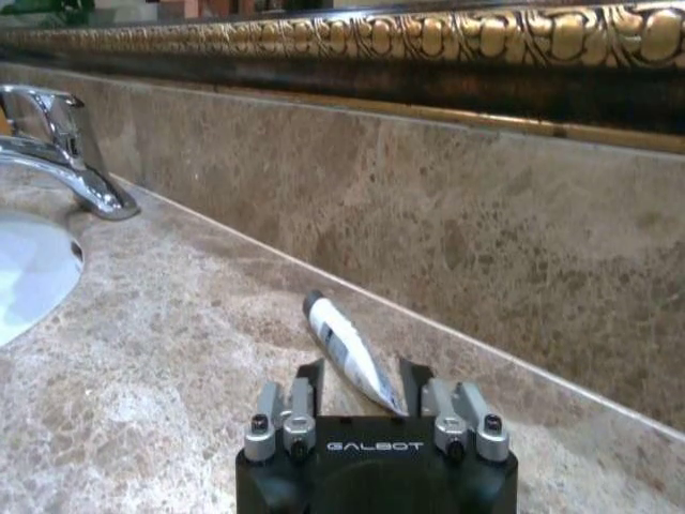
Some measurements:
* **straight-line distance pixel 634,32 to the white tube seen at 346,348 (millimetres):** 208
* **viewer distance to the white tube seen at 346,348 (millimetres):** 245
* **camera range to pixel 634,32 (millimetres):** 173
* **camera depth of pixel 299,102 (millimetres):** 331
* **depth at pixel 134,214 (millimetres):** 480
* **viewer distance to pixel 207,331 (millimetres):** 288
